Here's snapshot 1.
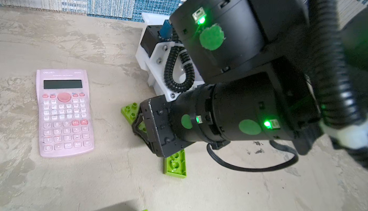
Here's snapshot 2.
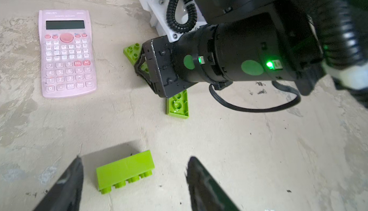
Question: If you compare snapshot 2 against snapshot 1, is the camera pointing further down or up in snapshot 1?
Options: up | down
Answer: up

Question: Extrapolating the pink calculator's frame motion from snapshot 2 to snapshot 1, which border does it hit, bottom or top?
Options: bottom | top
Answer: bottom

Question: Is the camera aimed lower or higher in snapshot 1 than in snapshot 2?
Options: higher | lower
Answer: higher

